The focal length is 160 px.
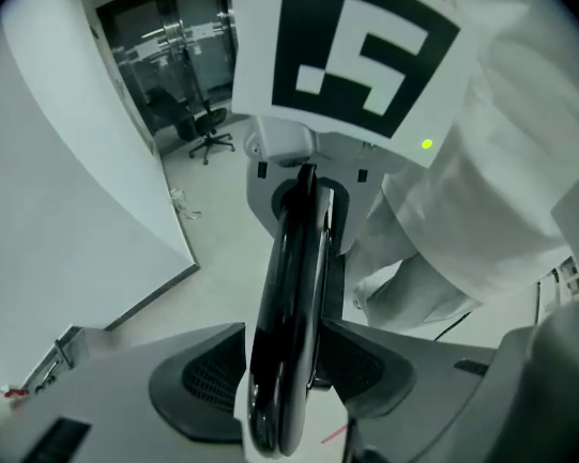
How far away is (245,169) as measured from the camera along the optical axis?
174.7cm

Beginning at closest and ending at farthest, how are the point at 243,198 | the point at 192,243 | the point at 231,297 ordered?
the point at 231,297 → the point at 192,243 → the point at 243,198

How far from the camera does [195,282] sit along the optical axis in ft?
3.472

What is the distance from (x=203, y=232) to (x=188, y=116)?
135.4cm

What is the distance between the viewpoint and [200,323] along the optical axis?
2.957 ft

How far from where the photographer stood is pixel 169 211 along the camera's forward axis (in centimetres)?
119.3

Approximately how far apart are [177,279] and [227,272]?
0.393 metres

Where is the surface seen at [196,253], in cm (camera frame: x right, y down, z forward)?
(-75.4, 17.4, 119.3)

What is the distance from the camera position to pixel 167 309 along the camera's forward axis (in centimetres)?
94.0

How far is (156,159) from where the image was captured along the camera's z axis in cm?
162.1

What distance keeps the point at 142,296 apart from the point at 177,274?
12.73 inches

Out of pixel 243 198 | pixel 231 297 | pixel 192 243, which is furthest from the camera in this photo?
pixel 243 198

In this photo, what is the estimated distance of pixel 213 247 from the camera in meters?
1.220

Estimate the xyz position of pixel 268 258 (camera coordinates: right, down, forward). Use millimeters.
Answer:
(-156, 195, 1163)

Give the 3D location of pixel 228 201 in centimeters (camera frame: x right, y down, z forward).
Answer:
(-57.9, -29.2, 148.4)

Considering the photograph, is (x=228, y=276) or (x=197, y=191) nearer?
(x=228, y=276)

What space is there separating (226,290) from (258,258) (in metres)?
0.325

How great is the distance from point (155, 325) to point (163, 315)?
10.1 centimetres

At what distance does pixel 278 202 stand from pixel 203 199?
1.658m

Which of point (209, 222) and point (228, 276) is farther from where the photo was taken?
point (209, 222)

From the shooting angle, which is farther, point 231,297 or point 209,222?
point 209,222

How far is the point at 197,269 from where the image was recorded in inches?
43.65

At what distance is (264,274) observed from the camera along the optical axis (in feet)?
3.605
